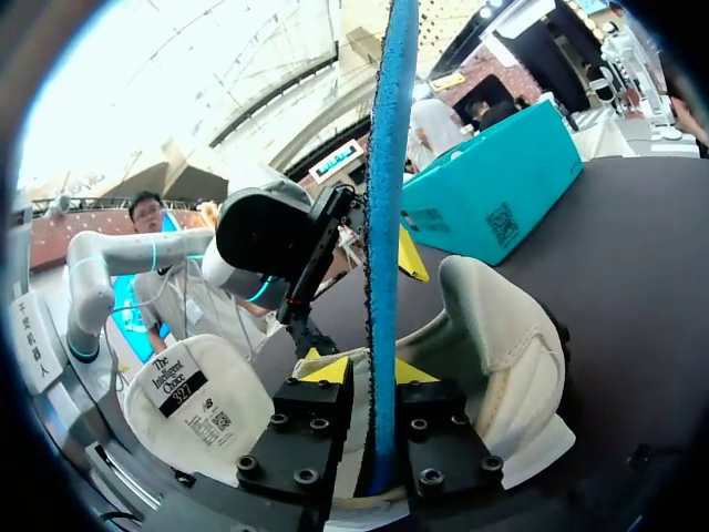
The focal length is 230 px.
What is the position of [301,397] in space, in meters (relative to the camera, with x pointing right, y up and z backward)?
(-0.024, -0.043, -0.070)

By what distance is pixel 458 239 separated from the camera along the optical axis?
32.9 cm

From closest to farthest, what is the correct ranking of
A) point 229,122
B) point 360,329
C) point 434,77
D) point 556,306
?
point 556,306 → point 360,329 → point 229,122 → point 434,77

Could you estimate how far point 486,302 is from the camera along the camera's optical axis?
7.4 centimetres

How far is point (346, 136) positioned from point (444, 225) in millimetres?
6864

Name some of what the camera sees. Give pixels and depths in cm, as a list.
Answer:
- insole (388,166): 5.5 cm

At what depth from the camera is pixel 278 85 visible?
3.738 metres

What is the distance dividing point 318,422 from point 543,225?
0.336 m

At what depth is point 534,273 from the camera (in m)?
0.206

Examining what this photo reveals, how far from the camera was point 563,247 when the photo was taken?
194 millimetres

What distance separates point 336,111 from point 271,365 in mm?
6336

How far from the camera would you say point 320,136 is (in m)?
5.735

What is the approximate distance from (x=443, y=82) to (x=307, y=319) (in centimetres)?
641.6

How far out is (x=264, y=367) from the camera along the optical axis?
1.853ft

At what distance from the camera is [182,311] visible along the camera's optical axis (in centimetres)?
74.5

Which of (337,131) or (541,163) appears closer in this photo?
(541,163)

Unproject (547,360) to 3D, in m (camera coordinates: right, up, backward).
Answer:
(0.068, -0.034, -0.066)

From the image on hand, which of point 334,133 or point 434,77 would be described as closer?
point 434,77
